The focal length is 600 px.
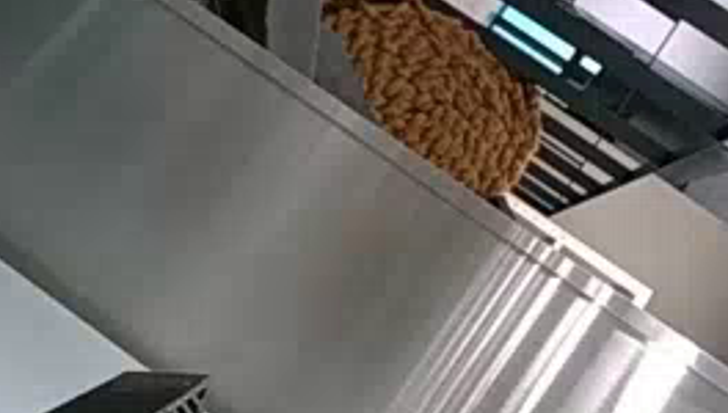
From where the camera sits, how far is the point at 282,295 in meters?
0.587

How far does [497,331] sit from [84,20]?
1.717ft

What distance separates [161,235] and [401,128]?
651mm

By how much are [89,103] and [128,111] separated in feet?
0.140

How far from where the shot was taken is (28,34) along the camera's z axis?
65.7 cm

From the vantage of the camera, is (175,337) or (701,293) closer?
(175,337)

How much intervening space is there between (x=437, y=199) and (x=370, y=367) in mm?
169

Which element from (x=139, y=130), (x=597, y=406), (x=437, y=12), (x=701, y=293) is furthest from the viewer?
(x=701, y=293)

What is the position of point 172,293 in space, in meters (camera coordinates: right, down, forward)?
(-0.182, 0.084, 0.608)

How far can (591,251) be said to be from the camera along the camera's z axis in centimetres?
317.3

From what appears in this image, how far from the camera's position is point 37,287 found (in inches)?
24.33

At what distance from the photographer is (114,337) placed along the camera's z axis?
61.8 cm

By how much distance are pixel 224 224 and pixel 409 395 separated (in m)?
0.241

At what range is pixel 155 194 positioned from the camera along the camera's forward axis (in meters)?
0.618

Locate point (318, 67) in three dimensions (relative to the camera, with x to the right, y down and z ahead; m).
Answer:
(-0.059, -0.187, 0.808)

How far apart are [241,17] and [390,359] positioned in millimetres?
432

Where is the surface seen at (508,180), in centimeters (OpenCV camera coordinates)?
(30.0, -5.4, 120.4)

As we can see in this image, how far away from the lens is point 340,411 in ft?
1.874

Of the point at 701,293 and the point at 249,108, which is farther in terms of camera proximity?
the point at 701,293

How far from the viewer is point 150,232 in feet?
2.023

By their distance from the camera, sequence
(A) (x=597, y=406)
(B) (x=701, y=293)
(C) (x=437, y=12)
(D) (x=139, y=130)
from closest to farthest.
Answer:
(A) (x=597, y=406) < (D) (x=139, y=130) < (C) (x=437, y=12) < (B) (x=701, y=293)

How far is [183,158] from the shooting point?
2.014ft
